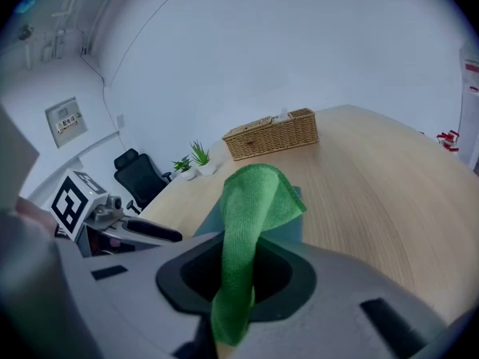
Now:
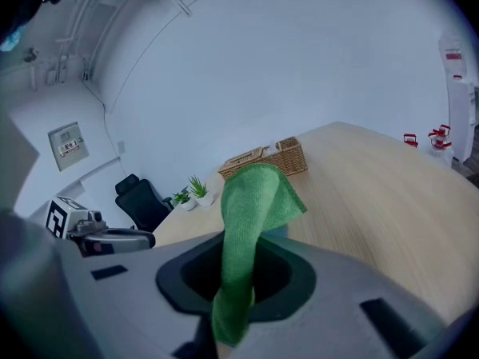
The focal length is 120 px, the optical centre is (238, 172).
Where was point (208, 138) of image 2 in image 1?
[211, 110]
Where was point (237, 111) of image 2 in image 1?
[245, 82]
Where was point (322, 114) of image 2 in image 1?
[334, 95]
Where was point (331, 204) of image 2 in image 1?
[347, 174]
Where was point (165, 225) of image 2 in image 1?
[163, 196]
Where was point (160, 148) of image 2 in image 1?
[160, 120]
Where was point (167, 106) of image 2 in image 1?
[169, 76]
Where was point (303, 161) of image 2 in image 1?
[315, 133]
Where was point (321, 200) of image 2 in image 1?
[336, 170]
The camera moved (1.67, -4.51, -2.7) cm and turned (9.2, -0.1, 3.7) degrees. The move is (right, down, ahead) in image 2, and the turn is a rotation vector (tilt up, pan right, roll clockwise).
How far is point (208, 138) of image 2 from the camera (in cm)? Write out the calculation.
Same point in image 1: (211, 110)
Lens distortion: small
With the camera's turn undone = (211, 110) rotated by (-9.2, 0.1, -3.7) degrees = (210, 134)
Disparity in y = 134 - 138 = -4 px, too small to triangulate
Depth ~ 99.1 cm
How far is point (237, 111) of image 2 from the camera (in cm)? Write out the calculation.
Same point in image 1: (245, 82)
Lens distortion: too large to triangulate
Depth ~ 83.0 cm
